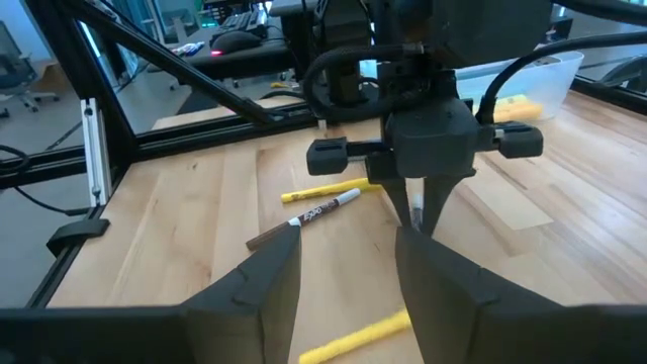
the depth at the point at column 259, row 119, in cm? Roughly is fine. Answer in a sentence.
The camera is separated from the point at column 259, row 119 by 52 cm.
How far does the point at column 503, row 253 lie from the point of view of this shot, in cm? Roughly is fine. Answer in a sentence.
From the viewpoint of this photo, the point at column 503, row 253 is 28 cm away.
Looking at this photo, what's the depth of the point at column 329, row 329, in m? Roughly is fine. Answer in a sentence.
Measured from the camera, the point at column 329, row 329 is 0.24 m away.
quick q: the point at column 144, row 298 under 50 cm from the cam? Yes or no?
Yes
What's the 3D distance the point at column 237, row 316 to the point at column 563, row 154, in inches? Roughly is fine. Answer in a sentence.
The distance from the point at column 237, row 316 to the point at column 563, row 154 is 18 in.
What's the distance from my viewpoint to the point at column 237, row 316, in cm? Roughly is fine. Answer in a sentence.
Relative to the camera, the point at column 237, row 316 sits at a depth of 4 cm.
